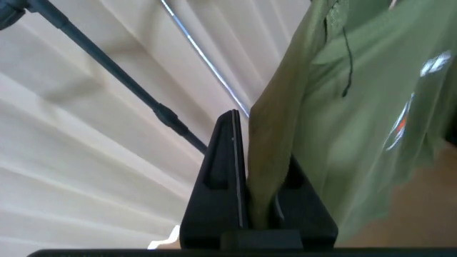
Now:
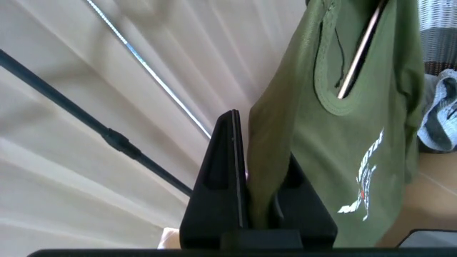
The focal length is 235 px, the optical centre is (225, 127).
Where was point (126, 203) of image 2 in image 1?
[165, 177]
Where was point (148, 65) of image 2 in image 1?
[195, 41]
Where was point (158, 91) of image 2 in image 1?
[202, 68]
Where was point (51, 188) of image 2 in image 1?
[100, 158]
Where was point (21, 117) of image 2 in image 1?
[77, 90]
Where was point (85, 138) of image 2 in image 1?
[131, 113]
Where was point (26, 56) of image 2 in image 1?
[84, 31]
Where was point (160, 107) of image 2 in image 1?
[203, 85]
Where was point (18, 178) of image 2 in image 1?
[74, 147]
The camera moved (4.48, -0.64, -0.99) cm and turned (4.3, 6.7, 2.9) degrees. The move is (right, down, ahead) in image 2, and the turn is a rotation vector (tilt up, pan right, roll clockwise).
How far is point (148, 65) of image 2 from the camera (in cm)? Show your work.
In image 1: (195, 41)
Lens distortion: small
Corrected for the turn = (195, 41) rotated by (-4.3, -6.7, -2.9) degrees = (164, 61)
Shift in x = 164 - 148 = 16 px
Pixels from centre = 164 - 225 = -61 px
Depth = (focal length * move right - pixels from centre * move ahead) / shift = (235 * 4.48 - (-61) * (-0.99)) / 16 = (1052.8 - 60.39) / 16 = 992.41 / 16 = 62.0 cm
